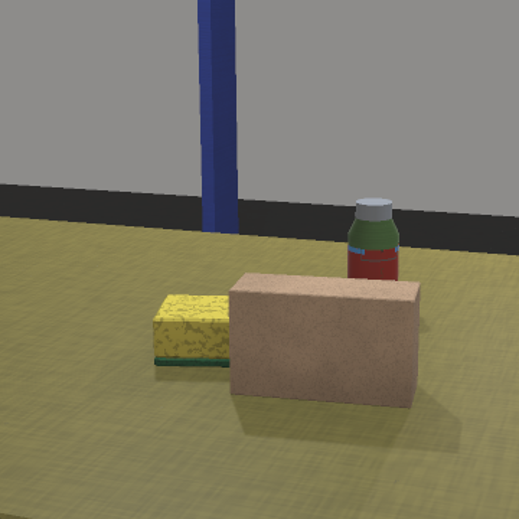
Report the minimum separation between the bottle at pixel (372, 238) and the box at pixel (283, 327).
~6.2 inches
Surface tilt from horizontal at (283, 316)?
~90°
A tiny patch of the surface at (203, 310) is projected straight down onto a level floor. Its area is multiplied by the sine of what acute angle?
~90°
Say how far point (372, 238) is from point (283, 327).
~8.1 inches
